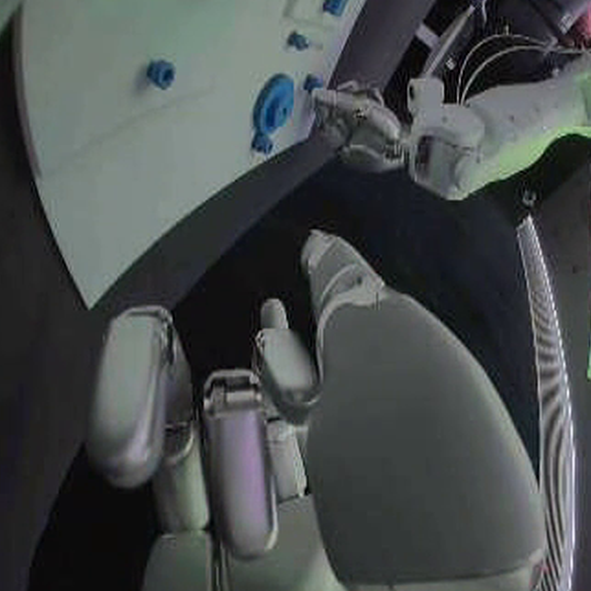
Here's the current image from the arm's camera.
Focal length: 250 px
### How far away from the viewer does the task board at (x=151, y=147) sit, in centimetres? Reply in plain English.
The depth of the task board at (x=151, y=147) is 16.9 centimetres.

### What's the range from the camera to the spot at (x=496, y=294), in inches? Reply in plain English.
The spot at (x=496, y=294) is at a depth of 50.7 inches.

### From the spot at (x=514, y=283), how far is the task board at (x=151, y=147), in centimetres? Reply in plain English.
The Euclidean distance from the spot at (x=514, y=283) to the task board at (x=151, y=147) measures 225.7 centimetres.

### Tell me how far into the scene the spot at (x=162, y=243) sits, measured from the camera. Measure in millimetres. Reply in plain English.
The spot at (x=162, y=243) sits 258 millimetres from the camera.

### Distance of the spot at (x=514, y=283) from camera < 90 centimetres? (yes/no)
No

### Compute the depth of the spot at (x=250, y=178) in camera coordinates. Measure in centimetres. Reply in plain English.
The z-distance from the camera to the spot at (x=250, y=178) is 35.9 centimetres.

